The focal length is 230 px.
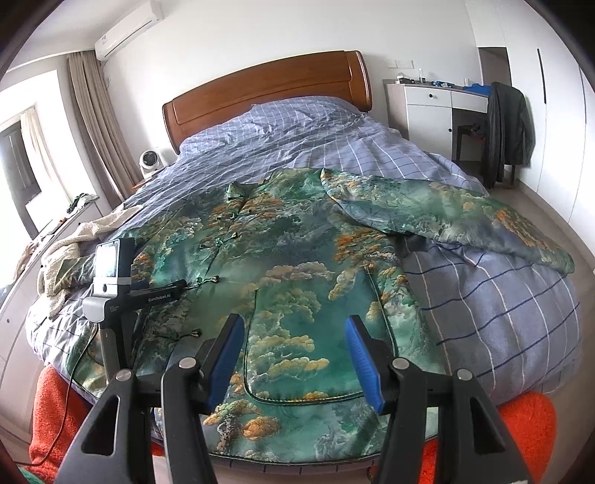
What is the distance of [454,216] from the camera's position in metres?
0.28

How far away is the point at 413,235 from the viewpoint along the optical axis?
326mm

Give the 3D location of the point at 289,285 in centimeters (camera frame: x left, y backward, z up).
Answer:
(0.5, -27.0, -3.3)

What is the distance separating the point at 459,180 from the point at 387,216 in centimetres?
25.9

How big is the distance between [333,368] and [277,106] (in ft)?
5.61

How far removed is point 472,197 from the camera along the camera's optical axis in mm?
296

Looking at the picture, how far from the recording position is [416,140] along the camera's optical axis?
1375mm

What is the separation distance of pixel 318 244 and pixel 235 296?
0.442 ft

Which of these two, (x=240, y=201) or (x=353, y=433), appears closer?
(x=353, y=433)

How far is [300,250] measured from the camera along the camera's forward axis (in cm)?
32.0

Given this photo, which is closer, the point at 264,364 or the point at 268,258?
the point at 264,364

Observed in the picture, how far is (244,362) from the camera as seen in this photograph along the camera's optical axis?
20.3 cm

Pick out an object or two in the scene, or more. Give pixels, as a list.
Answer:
- checked blue duvet (501,309)

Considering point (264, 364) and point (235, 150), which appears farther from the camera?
point (235, 150)

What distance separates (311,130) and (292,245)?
108.0cm

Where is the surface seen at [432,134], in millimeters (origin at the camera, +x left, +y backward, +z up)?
(-1050, -1315, 931)

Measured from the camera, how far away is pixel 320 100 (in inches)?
53.53

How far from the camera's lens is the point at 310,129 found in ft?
3.84
